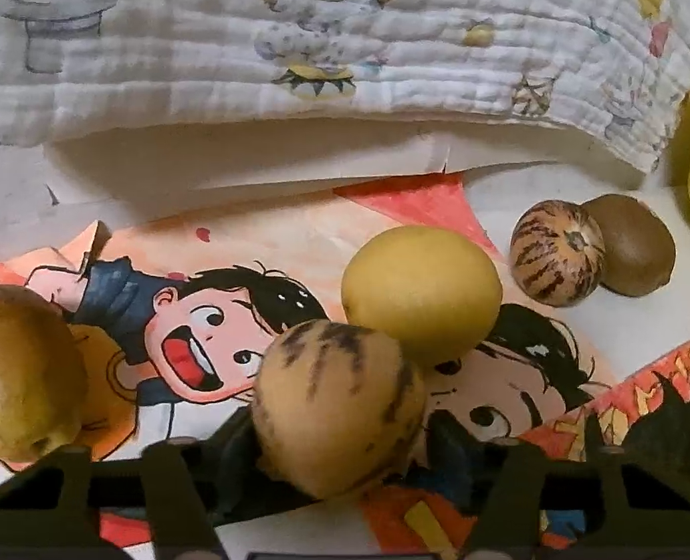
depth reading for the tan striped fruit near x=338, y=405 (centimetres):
12
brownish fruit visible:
yes
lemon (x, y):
x=421, y=291
